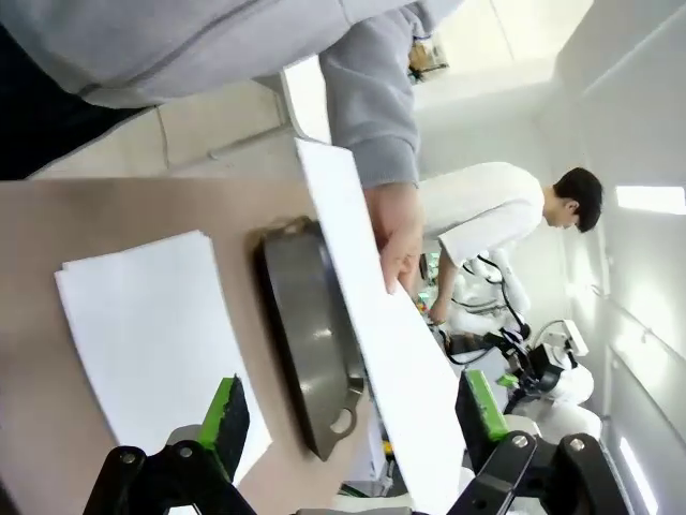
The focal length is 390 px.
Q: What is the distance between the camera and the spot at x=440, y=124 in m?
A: About 4.41 m.
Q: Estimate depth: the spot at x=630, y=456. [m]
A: About 2.63 m.
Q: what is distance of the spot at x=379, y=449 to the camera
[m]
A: About 2.08 m.
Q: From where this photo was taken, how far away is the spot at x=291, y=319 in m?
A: About 0.62 m.
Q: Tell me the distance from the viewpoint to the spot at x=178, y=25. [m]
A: About 0.24 m.
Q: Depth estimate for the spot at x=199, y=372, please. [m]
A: About 0.39 m.
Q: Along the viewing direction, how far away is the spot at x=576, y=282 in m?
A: About 4.29 m.
